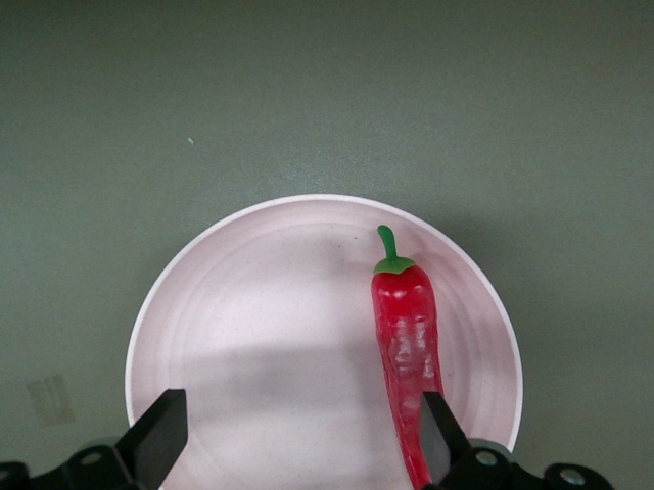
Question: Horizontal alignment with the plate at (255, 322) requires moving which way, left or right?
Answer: Left

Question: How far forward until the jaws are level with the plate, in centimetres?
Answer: About 5.4 cm

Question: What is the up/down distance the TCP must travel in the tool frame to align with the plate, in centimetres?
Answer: Up by 1.8 cm

